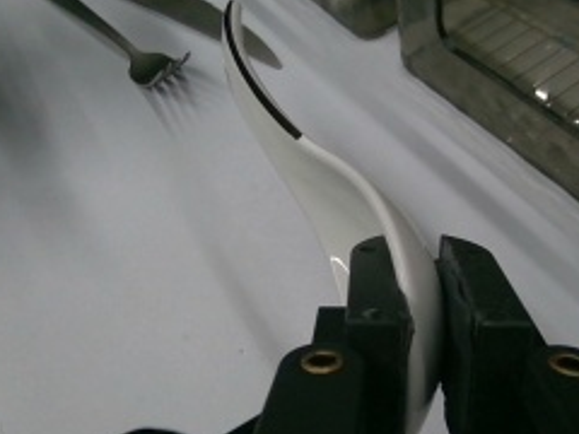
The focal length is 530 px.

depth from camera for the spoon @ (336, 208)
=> approximately 11.1 cm
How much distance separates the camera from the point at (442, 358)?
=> approximately 8.2 cm
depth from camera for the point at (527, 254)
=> approximately 17.8 cm
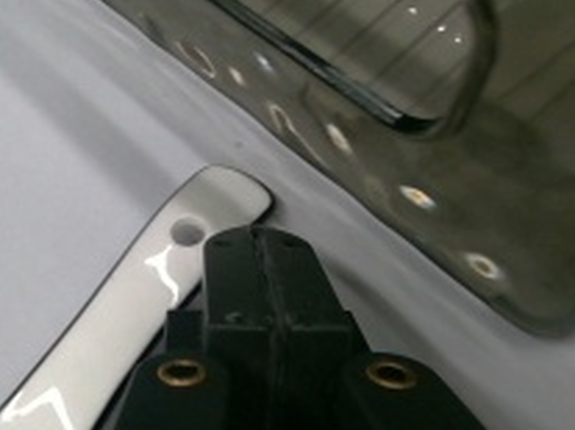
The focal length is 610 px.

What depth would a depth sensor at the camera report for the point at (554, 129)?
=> approximately 7.3 cm
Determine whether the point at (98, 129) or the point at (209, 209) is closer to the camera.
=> the point at (209, 209)
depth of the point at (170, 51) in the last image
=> approximately 13.6 cm
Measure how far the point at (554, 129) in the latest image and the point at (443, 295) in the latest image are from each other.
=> approximately 4.8 cm
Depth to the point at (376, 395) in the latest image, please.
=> approximately 6.5 cm
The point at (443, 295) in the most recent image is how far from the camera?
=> approximately 11.4 cm
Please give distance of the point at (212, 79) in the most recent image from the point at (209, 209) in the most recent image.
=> approximately 3.7 cm
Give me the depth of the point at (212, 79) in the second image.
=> approximately 12.9 cm
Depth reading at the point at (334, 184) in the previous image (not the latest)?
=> approximately 10.9 cm
